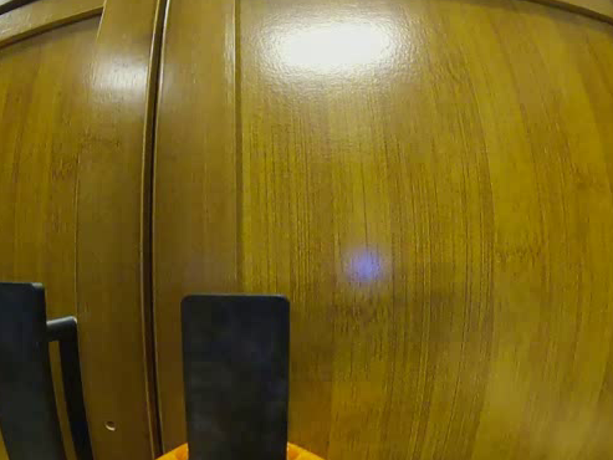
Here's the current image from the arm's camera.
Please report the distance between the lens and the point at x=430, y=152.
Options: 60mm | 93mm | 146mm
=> 146mm
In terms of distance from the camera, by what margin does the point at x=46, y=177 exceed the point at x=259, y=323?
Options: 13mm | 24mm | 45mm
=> 45mm
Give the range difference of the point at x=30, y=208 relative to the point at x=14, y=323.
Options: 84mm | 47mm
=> 47mm
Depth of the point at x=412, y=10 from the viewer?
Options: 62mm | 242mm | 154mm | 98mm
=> 154mm
